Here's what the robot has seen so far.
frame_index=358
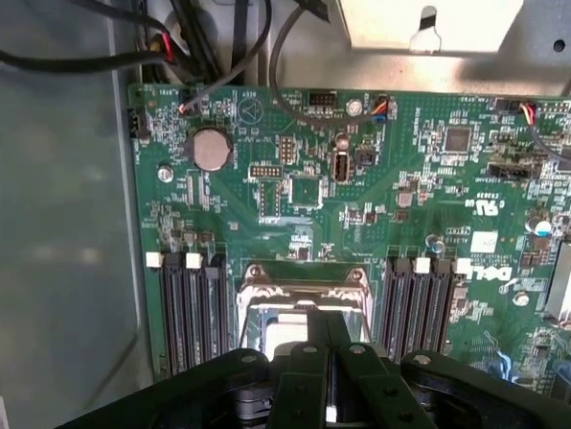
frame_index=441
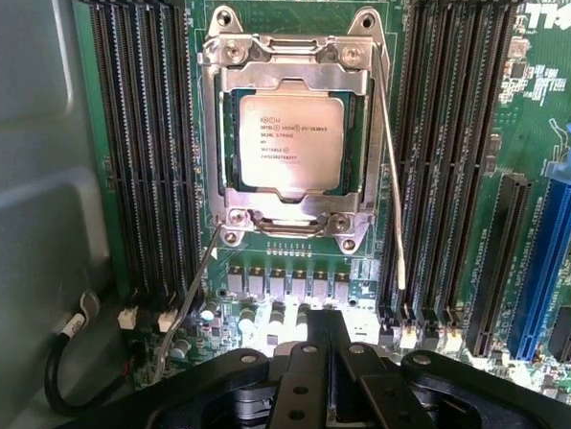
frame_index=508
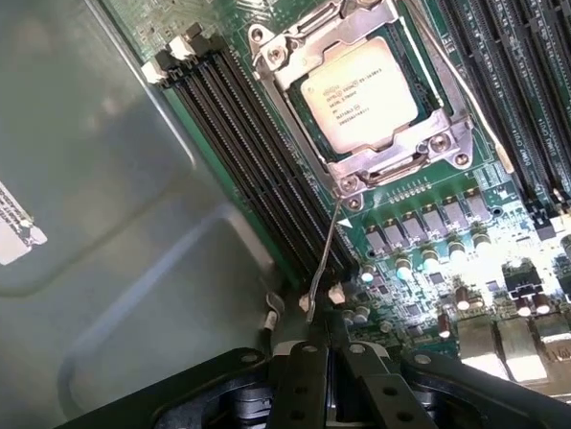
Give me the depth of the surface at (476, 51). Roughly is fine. About 145 mm.
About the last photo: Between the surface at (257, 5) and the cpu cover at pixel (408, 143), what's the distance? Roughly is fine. About 91 mm.
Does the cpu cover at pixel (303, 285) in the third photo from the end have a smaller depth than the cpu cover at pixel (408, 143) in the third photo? No.
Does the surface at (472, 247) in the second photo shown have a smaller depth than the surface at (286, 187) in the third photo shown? Yes.
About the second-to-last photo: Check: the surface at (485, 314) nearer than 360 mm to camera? Yes.
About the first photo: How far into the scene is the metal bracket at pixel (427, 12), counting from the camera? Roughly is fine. About 95 mm.
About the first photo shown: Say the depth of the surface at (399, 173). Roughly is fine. About 188 mm.
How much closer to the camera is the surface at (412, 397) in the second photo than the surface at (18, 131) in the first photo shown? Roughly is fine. 38 mm.
